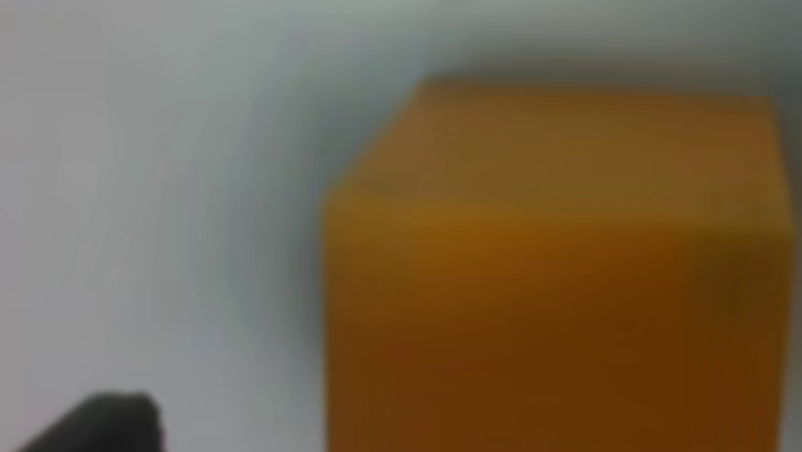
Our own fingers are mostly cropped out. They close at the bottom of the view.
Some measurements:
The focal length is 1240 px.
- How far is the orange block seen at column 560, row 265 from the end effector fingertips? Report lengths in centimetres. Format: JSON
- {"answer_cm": 2.3}
